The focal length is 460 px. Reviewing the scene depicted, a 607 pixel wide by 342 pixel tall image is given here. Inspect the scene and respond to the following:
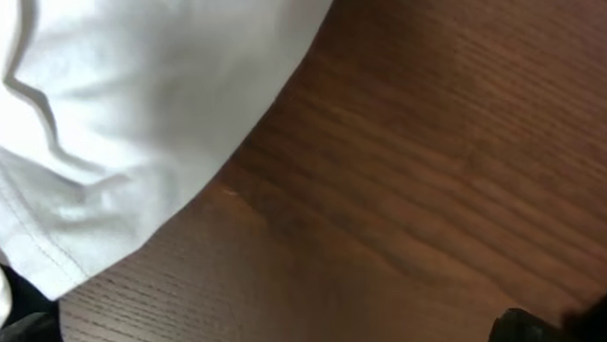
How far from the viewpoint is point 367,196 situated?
0.245 meters

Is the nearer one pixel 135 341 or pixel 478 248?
pixel 135 341

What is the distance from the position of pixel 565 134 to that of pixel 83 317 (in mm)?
280

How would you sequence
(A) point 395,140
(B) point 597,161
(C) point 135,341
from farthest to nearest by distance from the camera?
(B) point 597,161, (A) point 395,140, (C) point 135,341

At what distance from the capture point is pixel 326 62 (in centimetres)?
24.2

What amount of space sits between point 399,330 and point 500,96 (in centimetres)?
14.2

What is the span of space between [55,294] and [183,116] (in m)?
0.101

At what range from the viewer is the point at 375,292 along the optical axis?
0.803ft

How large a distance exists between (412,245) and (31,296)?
7.46 inches

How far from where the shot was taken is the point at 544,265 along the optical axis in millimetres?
268

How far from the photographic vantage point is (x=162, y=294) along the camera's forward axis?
8.66 inches

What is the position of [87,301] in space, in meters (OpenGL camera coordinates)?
(-0.104, -0.063, -0.212)

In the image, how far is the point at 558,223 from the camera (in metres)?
0.271

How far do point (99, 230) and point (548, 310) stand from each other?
248mm

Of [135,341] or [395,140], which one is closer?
[135,341]

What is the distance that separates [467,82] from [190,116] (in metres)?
0.154

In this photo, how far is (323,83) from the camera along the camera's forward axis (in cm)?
24.1

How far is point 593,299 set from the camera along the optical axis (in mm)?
275

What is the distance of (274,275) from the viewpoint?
0.764 ft

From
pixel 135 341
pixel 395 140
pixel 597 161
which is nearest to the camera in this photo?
pixel 135 341

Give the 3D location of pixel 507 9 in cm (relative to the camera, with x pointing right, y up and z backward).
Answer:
(11.7, 9.3, -26.7)

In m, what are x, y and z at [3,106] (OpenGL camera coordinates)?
(-0.129, 0.028, -0.188)
